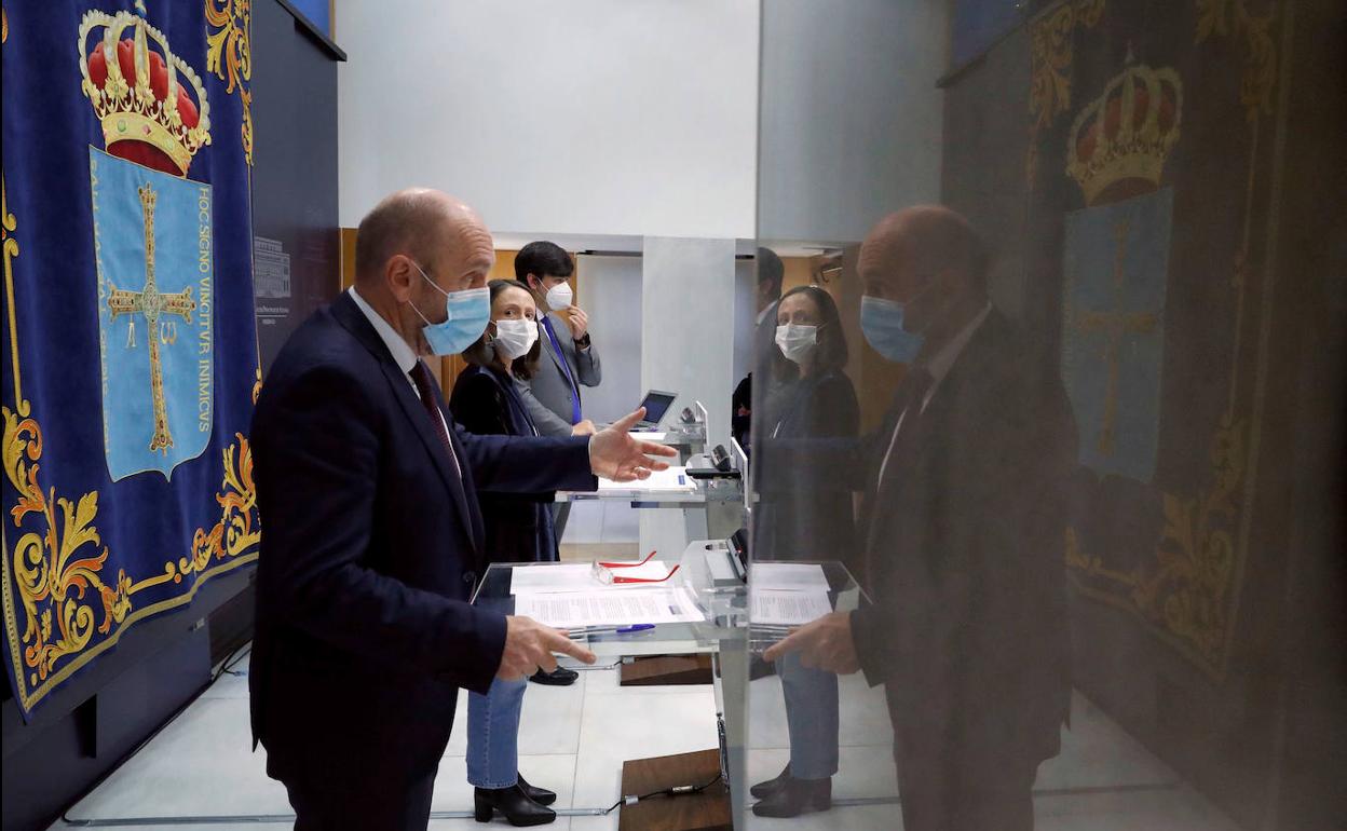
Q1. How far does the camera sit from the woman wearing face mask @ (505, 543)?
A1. 310.5 cm

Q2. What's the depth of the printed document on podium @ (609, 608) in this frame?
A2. 181.1 cm

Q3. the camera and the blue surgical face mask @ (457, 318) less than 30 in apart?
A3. no

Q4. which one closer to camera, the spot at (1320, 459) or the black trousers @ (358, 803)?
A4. the spot at (1320, 459)

